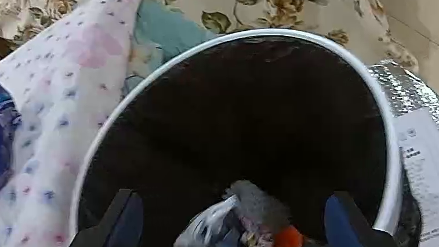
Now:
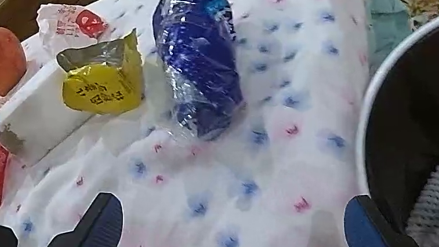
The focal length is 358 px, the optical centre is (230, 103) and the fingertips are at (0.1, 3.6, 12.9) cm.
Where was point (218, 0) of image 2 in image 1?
out of view
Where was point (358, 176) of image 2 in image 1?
[69, 218]
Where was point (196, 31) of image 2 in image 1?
out of view
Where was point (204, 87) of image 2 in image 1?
out of view
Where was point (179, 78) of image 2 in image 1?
out of view
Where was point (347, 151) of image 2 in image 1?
[57, 201]
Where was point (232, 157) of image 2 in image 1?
[3, 210]
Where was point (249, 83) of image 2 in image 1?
[18, 156]
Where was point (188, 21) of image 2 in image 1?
out of view
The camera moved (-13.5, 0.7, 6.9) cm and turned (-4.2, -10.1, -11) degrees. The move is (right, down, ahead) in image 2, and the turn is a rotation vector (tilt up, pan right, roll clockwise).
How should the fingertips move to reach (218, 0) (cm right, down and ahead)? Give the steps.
Same point in image 1: out of view, so can't triangulate
Depth ≈ 20.9 cm
Right of the camera ≈ -0.7 cm
Down from the camera ≈ -6.2 cm
Offset = (right, down, depth) - fingertips = (-0.7, -6.2, 20.9) - (0.1, 3.6, 12.9) = (-0.8, -9.8, 8.0) cm
If I closed now, would that point be between the fingertips? no
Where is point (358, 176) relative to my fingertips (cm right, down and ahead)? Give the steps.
Same point in image 1: (69, 218)
Lens distortion: too large to triangulate
Depth ≈ 14.8 cm
Right of the camera ≈ 5.6 cm
Down from the camera ≈ 3.2 cm
Offset = (right, down, depth) - fingertips = (5.6, 3.2, 14.8) - (0.1, 3.6, 12.9) = (5.5, -0.4, 1.9) cm
If I closed now, would that point be between the fingertips? no
